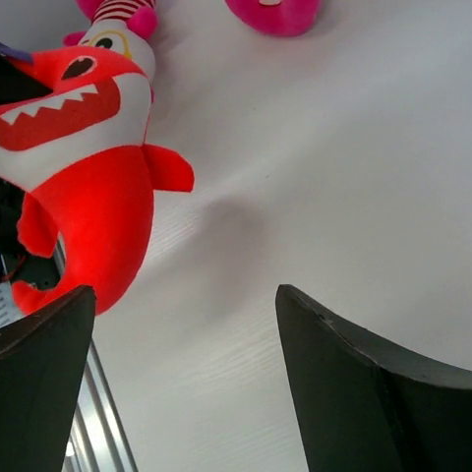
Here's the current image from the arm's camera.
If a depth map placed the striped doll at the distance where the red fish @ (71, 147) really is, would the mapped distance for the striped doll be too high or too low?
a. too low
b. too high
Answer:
a
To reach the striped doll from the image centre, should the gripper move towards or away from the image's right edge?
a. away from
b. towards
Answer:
a
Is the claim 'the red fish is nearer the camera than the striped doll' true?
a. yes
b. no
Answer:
a
